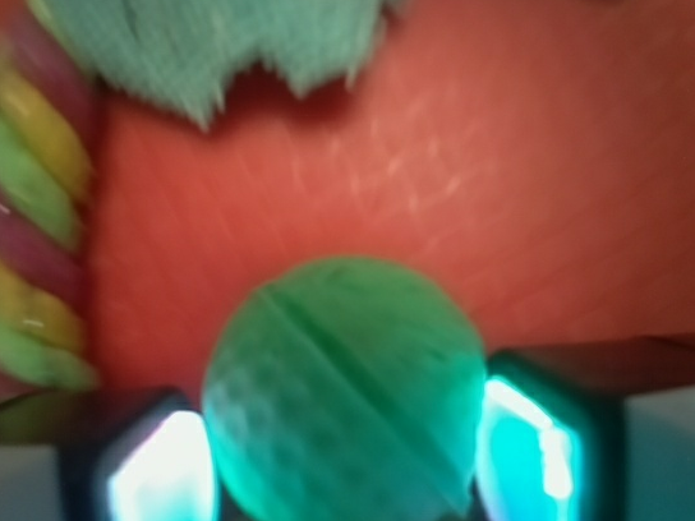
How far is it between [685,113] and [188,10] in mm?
100

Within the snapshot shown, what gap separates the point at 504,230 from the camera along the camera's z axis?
84 millimetres

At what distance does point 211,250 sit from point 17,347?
4.0 centimetres

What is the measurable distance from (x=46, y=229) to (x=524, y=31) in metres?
0.101

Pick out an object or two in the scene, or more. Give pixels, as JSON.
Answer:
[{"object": "green ball", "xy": [341, 399]}]

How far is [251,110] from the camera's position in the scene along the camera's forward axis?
0.272ft

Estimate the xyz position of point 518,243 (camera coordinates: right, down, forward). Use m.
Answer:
(0.034, -0.003, 0.084)

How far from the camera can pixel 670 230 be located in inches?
3.29

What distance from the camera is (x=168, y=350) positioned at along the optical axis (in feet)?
0.274

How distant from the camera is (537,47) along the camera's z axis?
83 mm

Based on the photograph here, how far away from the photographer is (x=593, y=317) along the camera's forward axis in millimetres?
83

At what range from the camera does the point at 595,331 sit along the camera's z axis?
0.273 feet

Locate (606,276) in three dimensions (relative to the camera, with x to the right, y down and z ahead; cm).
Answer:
(5.2, 0.3, 8.4)

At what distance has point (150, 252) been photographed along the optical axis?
0.273ft

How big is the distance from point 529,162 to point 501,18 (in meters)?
0.030
